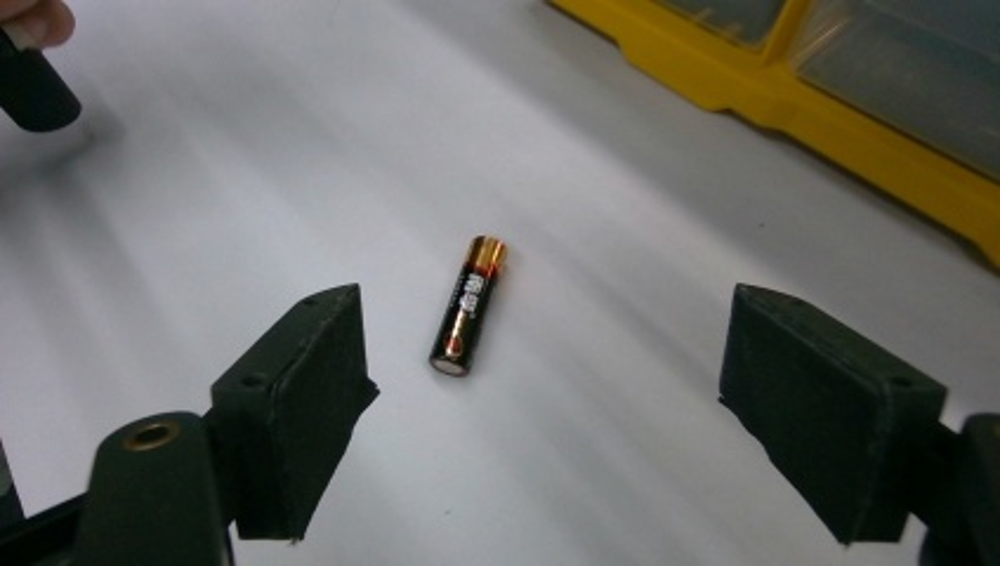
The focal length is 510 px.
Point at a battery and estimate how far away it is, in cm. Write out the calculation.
Location: (456, 340)
Endpoints: (446, 373), (491, 237)
Span in pixels = √((491 − 446)² + (373 − 237)²) = 143 px
Real span ≈ 5.0 cm
Distance from the camera = focal length × real span ÷ span in pixels = 510 × 5.0 ÷ 143 = 17.8 cm
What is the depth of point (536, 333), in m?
0.176
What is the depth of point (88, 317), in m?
0.189
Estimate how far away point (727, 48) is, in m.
0.214
